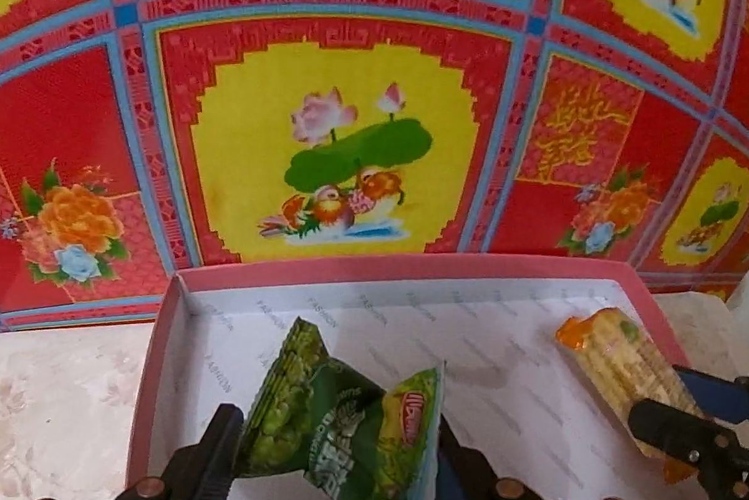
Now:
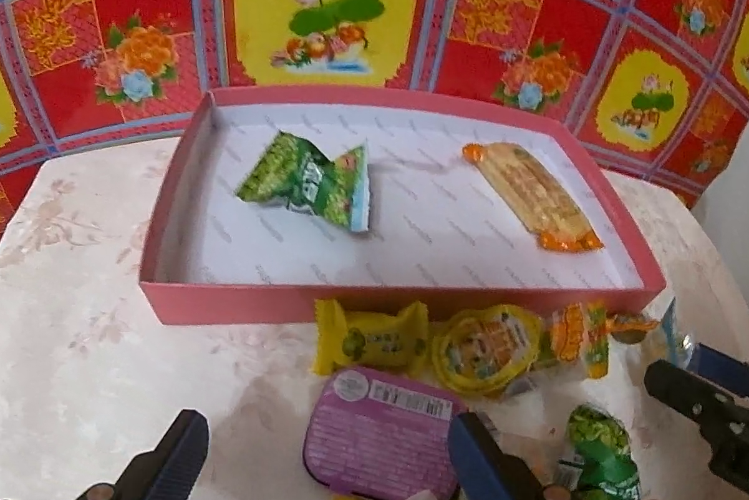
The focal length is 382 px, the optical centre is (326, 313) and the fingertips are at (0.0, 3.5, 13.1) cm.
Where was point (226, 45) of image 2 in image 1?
[190, 209]
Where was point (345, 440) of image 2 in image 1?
out of view
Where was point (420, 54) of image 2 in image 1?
[476, 205]
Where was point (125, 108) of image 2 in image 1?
[69, 288]
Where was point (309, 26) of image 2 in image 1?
[315, 177]
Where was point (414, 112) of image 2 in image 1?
[462, 281]
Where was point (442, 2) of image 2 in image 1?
[515, 128]
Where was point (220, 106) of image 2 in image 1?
[195, 291]
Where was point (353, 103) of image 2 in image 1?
[382, 279]
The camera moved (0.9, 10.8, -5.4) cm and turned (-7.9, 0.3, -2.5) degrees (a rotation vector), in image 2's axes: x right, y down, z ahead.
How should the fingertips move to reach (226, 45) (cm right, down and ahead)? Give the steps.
Same point in image 1: (190, 209)
Lens distortion: too large to triangulate
Depth by eye ≈ 19.8 cm
Right of the camera ≈ -6.5 cm
Down from the camera ≈ -17.5 cm
Offset = (right, down, depth) - fingertips = (-6.5, -17.5, 19.8) - (0.0, 3.5, 13.1) = (-6.5, -21.0, 6.7) cm
Would the fingertips close on that exact spot? no
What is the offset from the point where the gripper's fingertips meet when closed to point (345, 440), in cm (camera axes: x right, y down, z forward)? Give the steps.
Same point in image 1: out of view, so can't triangulate
Depth by eye ≈ 12.7 cm
Right of the camera ≈ 0.7 cm
Down from the camera ≈ 4.4 cm
Offset = (right, down, depth) - fingertips = (0.7, 4.4, 12.7) - (0.0, 3.5, 13.1) = (0.7, 0.9, -0.4) cm
Would the fingertips close on that exact spot? yes
